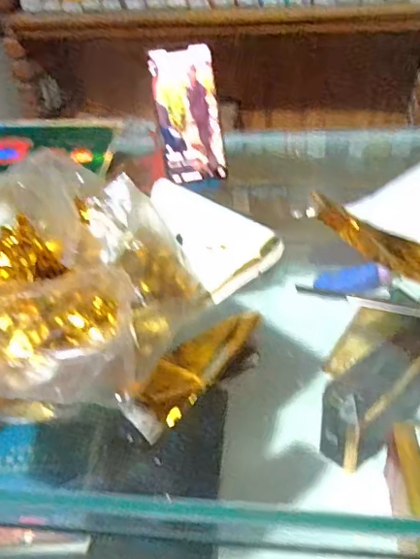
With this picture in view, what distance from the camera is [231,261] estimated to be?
1.658 feet

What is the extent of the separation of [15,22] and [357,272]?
124.1 centimetres

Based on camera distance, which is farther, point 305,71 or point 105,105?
point 105,105

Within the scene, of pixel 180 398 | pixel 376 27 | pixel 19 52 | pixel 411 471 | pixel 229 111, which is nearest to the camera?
pixel 180 398

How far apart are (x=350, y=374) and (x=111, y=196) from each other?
32.7 cm

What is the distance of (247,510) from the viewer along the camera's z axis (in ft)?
1.083

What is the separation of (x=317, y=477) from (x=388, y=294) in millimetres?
332

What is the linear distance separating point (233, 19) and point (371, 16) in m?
0.344

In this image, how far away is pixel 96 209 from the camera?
40.3cm

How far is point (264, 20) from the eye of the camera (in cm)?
139.5

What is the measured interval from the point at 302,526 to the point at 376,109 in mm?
1455

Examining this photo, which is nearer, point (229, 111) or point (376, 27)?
point (376, 27)

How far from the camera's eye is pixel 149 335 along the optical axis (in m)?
0.371

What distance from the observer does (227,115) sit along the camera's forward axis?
1.754m

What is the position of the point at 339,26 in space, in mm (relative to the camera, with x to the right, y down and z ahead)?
(327, -635, 1377)

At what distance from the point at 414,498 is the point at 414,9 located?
3.945 feet

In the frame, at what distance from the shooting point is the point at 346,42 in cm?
149.1

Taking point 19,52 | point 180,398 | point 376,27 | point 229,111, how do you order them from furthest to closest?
point 229,111 → point 19,52 → point 376,27 → point 180,398

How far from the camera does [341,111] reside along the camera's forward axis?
5.345 feet

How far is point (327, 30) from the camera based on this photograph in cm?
139.5

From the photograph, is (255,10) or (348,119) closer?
(255,10)

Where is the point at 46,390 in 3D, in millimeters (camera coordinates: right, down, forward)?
(-99, 68, 333)

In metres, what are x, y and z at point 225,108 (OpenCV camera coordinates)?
(0.050, -0.542, 1.741)
